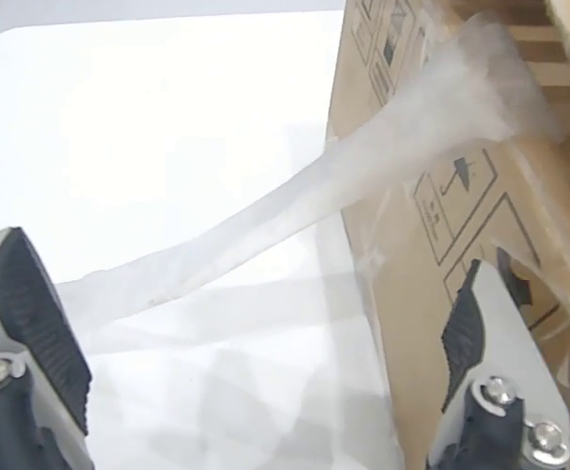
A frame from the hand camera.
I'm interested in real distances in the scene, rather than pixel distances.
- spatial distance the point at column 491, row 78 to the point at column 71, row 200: 0.268 m
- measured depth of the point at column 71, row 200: 0.301 m
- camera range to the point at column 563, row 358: 0.105 m
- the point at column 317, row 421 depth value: 0.228 m
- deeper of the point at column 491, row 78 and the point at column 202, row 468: the point at column 202, row 468
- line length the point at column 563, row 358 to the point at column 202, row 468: 0.171 m
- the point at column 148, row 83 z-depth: 0.377 m
